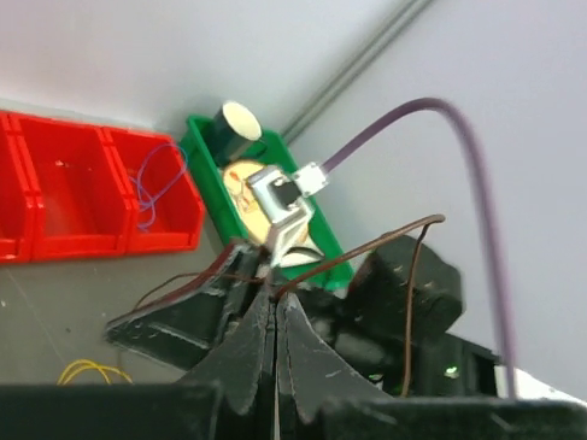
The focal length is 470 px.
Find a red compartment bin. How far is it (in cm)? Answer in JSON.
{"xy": [175, 226], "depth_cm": 72.4}
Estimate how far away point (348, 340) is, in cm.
33.9
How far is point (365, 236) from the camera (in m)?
0.943
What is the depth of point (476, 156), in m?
0.780
